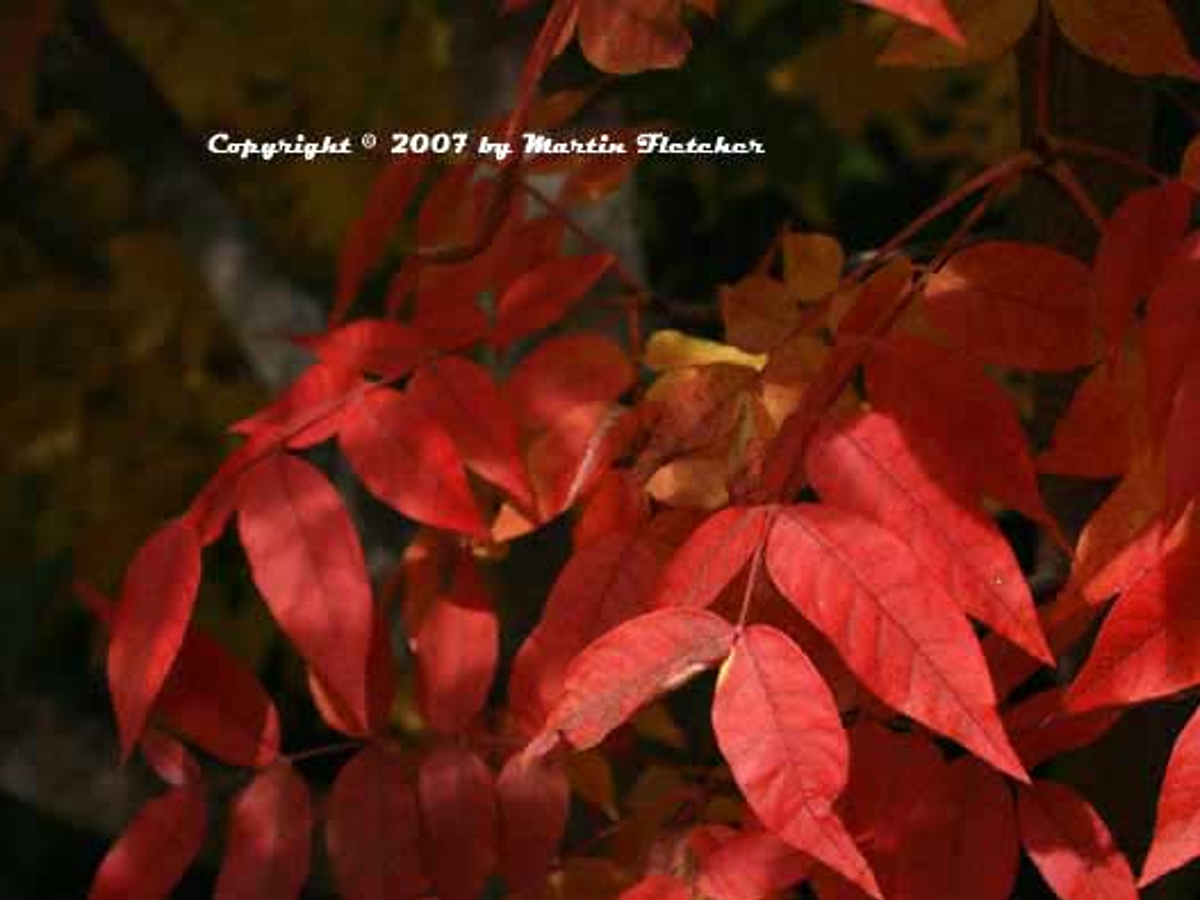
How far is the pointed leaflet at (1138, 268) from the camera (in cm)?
119.8
